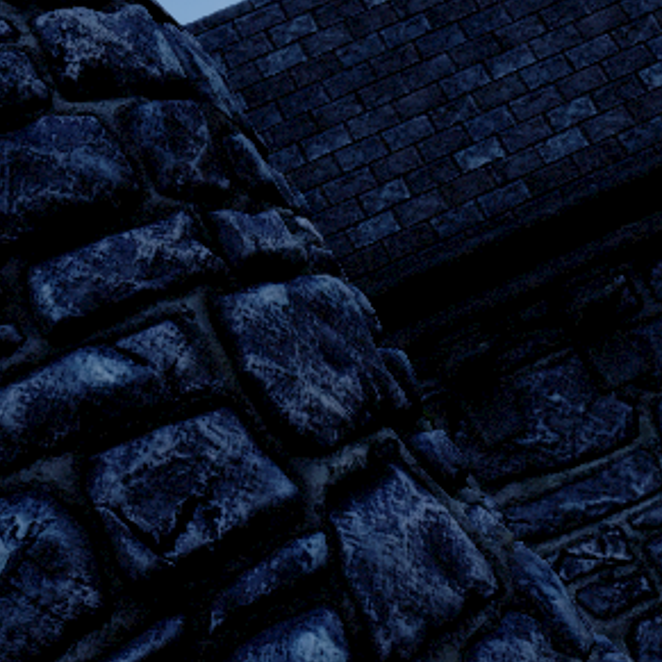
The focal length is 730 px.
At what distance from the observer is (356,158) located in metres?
5.54

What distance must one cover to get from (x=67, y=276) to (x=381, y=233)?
3355 mm

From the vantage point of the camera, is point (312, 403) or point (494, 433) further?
point (494, 433)

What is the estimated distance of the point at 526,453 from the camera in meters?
5.49

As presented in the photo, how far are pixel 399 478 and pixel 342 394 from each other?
333mm

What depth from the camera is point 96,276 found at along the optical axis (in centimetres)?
230

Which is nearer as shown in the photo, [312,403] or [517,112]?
[312,403]

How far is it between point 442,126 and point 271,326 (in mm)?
3676

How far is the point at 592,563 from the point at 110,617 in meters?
4.35

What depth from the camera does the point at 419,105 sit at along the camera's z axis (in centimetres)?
572

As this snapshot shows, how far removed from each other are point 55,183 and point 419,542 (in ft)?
5.52

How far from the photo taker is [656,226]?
569 centimetres

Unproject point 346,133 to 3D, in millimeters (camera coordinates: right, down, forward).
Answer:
(71, -1401, 5594)

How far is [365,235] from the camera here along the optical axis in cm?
535

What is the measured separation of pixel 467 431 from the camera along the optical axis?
549cm

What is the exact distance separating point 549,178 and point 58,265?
4197 millimetres

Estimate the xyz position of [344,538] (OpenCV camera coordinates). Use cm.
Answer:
(3, 61, 209)

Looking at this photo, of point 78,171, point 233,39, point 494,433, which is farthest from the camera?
point 233,39

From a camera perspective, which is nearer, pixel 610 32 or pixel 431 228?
pixel 431 228

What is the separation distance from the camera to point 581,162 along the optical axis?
570cm

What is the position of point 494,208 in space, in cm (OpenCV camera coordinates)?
(111, -83, 552)

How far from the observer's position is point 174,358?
2210mm

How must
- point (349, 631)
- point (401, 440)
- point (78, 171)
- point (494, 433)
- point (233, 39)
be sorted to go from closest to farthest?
point (349, 631) → point (78, 171) → point (401, 440) → point (494, 433) → point (233, 39)
